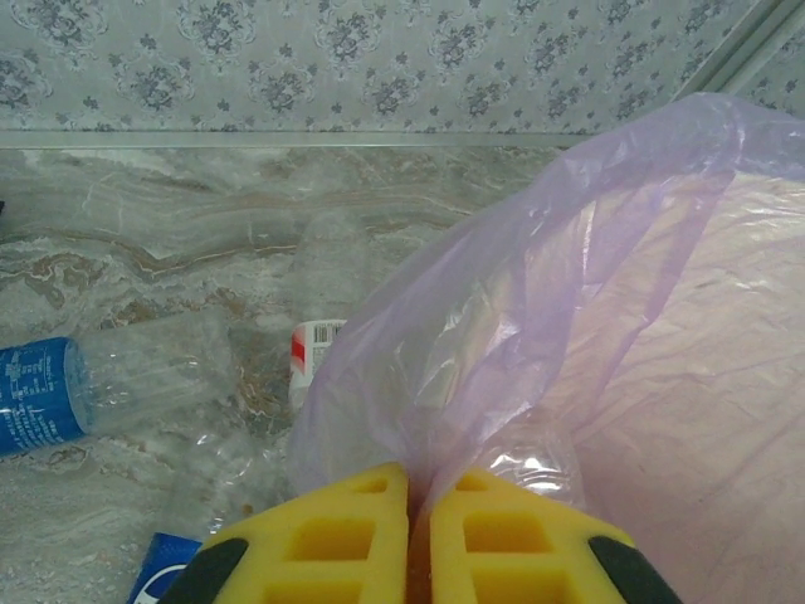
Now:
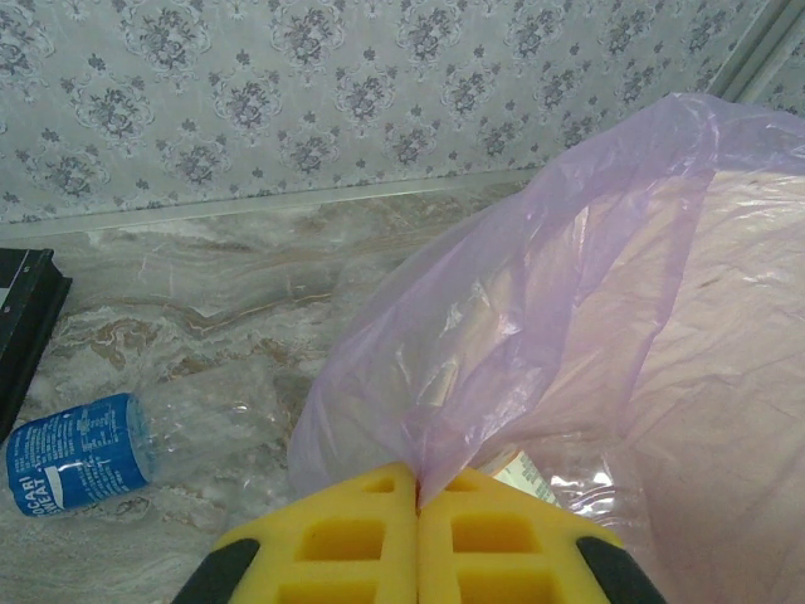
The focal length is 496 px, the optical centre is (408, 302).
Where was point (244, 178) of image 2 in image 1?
[208, 109]
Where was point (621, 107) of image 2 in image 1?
[610, 81]
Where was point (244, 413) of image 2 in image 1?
[196, 368]
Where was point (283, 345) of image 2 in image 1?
[241, 296]
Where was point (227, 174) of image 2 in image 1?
[188, 102]
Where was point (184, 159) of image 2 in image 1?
[140, 79]
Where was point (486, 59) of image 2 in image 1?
[481, 11]
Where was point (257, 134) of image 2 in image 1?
[226, 61]
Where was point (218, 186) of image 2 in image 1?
[178, 115]
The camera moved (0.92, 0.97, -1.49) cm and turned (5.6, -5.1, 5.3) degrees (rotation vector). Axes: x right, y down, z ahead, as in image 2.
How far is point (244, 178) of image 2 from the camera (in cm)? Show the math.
In image 1: (208, 109)
Lens distortion: small
Without the rotation = (208, 109) rotated by (-5.6, 5.1, -5.3) degrees = (249, 184)
Parallax in y = 184 - 178 = 6 px, too small to triangulate
Depth ~ 53.7 cm
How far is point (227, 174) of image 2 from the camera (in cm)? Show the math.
In image 1: (188, 102)
Lens distortion: small
Without the rotation = (188, 102) rotated by (-5.6, 5.1, -5.3) degrees = (231, 180)
Parallax in y = 180 - 174 = 6 px, too small to triangulate
Depth ~ 52.5 cm
